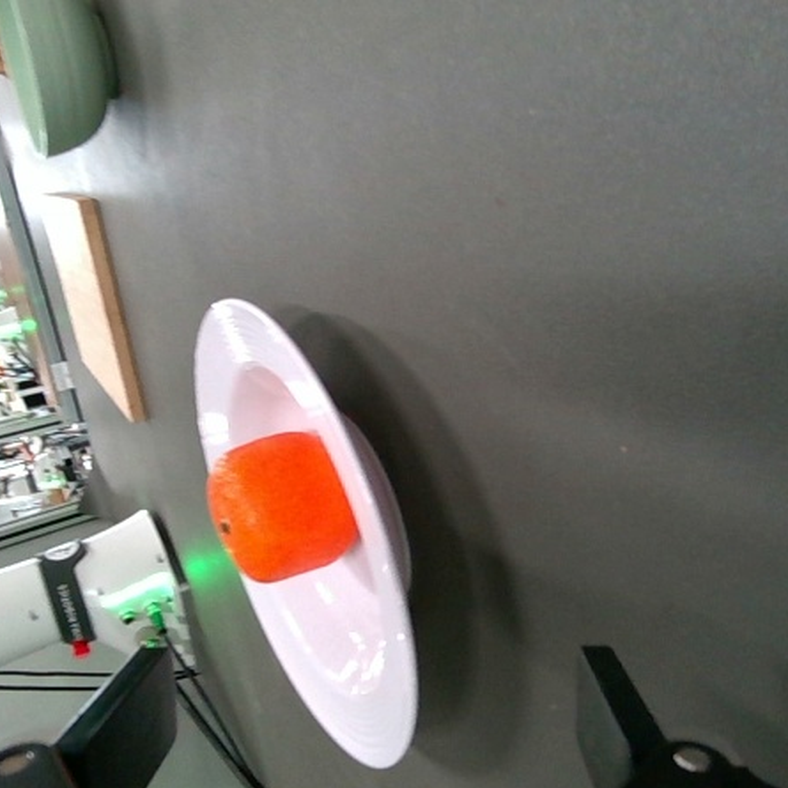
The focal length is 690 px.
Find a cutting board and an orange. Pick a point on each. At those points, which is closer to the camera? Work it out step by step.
Cutting board: at (73, 222), depth ≈ 70.9 cm
Orange: at (282, 514), depth ≈ 28.1 cm
Depths: 28.1 < 70.9
Answer: orange
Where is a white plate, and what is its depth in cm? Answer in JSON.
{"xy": [337, 620], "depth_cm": 34.2}
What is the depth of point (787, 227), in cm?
12.2
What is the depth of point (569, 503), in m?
0.192
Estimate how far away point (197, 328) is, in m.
0.469
